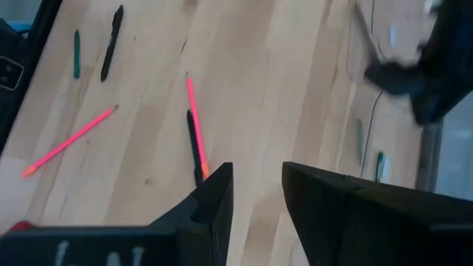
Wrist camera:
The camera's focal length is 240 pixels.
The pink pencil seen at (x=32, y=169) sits 0.44 metres from the gripper's fingertips.
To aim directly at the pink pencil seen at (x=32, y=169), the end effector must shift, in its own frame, down.
